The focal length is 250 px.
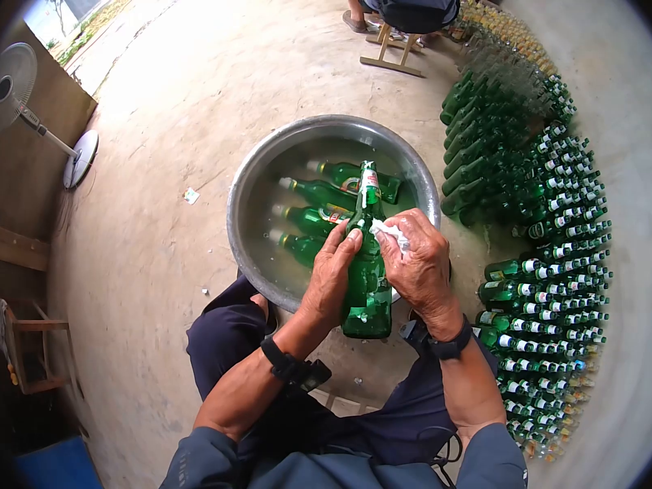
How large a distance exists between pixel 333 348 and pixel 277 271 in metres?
0.373

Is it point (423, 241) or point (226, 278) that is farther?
point (226, 278)

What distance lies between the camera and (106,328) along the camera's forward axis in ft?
2.412

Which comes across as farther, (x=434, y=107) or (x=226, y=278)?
(x=434, y=107)

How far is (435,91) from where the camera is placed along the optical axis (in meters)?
0.946

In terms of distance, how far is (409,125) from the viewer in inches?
35.70

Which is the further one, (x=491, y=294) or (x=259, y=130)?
(x=259, y=130)

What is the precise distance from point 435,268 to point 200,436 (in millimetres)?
359

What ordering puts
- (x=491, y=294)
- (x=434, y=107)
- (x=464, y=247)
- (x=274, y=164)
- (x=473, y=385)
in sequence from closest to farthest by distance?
(x=473, y=385)
(x=274, y=164)
(x=491, y=294)
(x=464, y=247)
(x=434, y=107)

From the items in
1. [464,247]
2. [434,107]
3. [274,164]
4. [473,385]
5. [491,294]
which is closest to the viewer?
[473,385]

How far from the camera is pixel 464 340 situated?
0.851 feet

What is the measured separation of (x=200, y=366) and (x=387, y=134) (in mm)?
591

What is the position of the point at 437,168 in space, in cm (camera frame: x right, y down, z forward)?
(43.7, -30.0, 88.2)

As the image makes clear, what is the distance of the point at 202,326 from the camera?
0.315 m

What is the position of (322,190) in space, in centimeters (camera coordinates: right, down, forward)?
(-0.8, -12.9, 59.3)

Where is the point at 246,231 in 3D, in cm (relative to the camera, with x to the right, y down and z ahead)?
(-17.7, -2.9, 53.7)

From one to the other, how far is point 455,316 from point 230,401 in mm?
304

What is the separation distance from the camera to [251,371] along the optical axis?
0.283 m

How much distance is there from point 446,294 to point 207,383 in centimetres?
35.9

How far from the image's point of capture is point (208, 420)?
0.242m

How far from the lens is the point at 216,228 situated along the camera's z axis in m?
0.835

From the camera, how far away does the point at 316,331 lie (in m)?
0.306

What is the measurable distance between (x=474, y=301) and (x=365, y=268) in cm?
70.0
